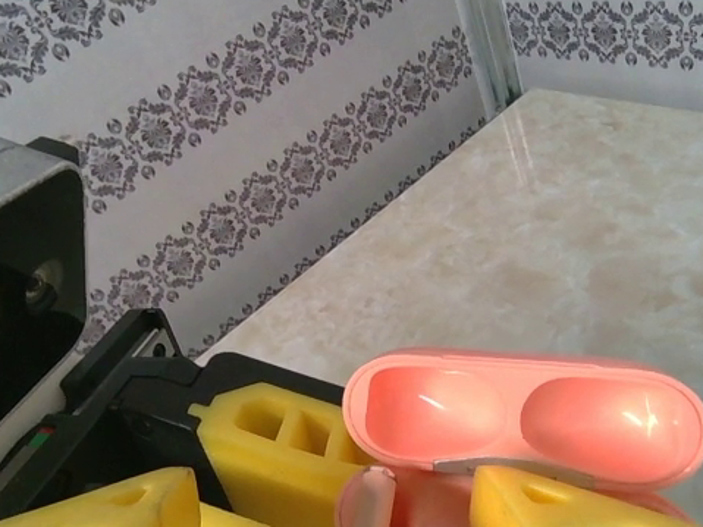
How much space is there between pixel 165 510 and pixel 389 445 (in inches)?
1.75

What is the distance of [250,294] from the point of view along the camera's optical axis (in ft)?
2.333

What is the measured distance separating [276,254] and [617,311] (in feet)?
1.308

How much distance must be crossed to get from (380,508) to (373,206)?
0.685 metres

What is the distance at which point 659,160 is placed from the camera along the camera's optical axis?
0.565 m

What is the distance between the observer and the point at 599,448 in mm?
99

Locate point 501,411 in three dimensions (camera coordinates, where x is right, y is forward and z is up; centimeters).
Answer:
(2.6, 10.1, -2.6)

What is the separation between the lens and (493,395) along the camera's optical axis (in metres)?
0.101

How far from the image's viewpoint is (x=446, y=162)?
0.713 meters

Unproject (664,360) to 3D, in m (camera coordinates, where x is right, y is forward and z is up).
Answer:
(0.221, 0.412, -0.069)

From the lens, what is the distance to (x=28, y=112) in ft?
1.685

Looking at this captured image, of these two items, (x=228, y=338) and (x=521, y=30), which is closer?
(x=228, y=338)

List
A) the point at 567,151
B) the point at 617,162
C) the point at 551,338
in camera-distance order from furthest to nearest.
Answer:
the point at 567,151
the point at 617,162
the point at 551,338

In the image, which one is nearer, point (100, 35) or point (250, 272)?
point (100, 35)

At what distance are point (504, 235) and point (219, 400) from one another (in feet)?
1.595

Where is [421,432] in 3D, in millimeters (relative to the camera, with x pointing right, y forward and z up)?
(13, 106, -31)

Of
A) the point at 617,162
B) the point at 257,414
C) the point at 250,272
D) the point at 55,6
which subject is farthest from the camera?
the point at 250,272

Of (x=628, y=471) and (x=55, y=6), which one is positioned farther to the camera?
(x=55, y=6)

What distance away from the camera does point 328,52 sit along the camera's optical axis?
0.659 metres

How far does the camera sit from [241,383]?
13.0 centimetres

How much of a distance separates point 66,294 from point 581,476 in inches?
3.75

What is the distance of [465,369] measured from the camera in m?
0.102

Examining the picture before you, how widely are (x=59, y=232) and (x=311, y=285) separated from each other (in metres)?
0.544
